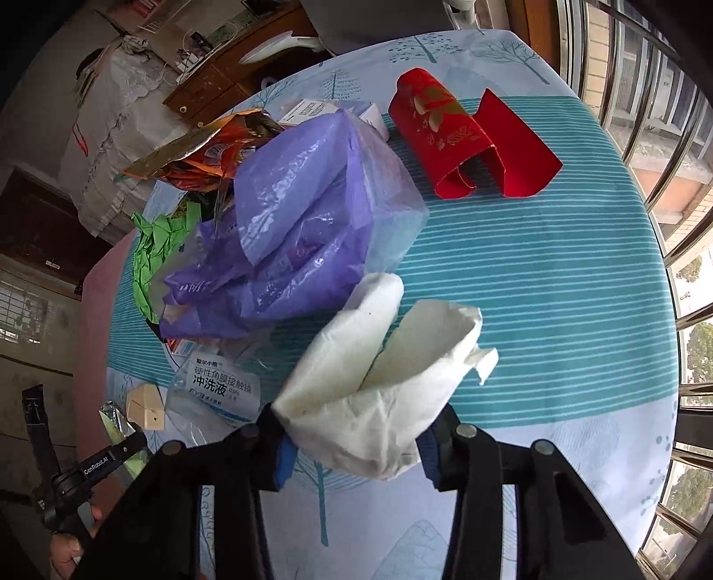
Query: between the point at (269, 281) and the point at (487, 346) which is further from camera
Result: The point at (487, 346) is further away.
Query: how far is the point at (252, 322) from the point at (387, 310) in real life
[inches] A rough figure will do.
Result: About 2 inches, straight-line.
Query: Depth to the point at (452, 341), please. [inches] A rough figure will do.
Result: Somewhere near 3 inches.
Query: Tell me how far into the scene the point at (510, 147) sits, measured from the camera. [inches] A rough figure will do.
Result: 4 inches, roughly.
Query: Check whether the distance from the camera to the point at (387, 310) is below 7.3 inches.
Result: Yes
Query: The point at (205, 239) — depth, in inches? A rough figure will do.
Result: 5 inches.
